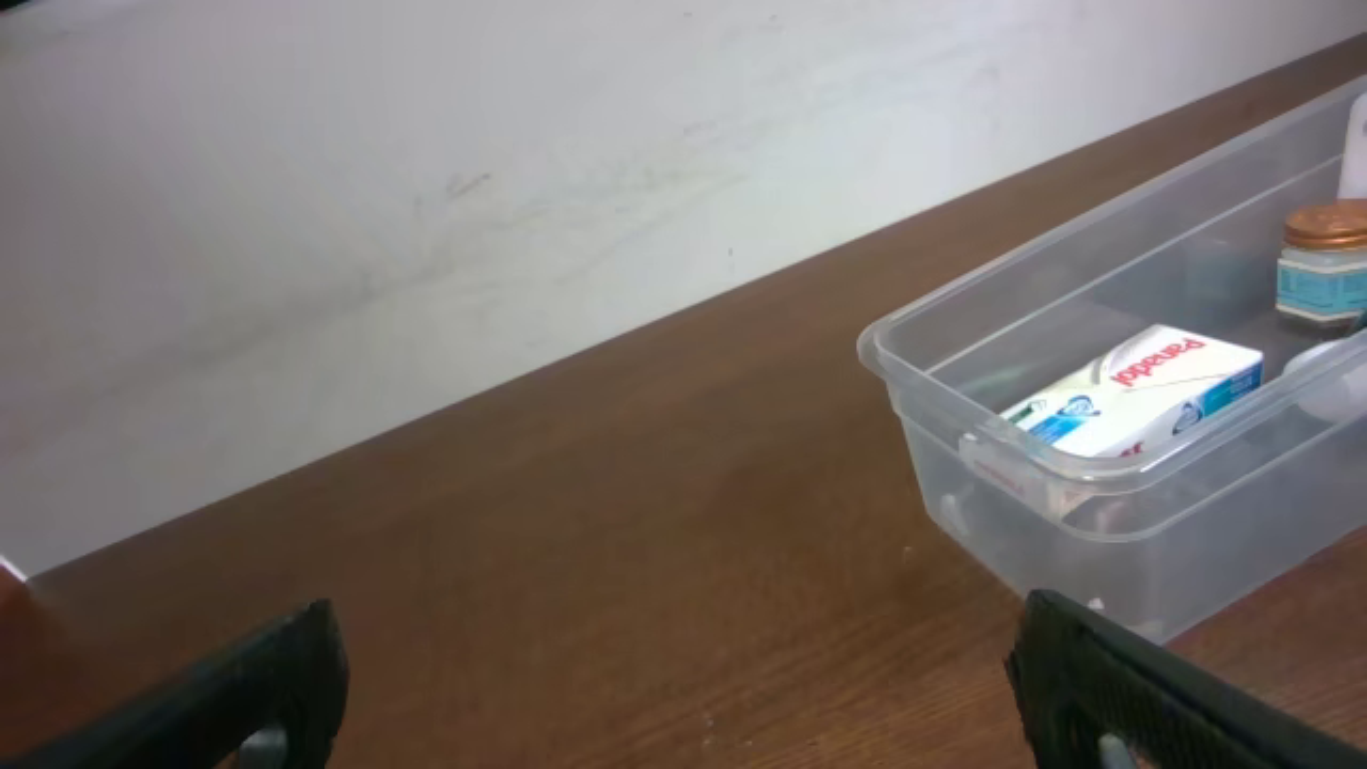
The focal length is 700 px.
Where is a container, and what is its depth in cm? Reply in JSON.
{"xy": [1207, 511], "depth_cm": 21.6}
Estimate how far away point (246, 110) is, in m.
0.498
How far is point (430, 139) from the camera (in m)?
0.532
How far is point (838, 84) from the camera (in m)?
0.575
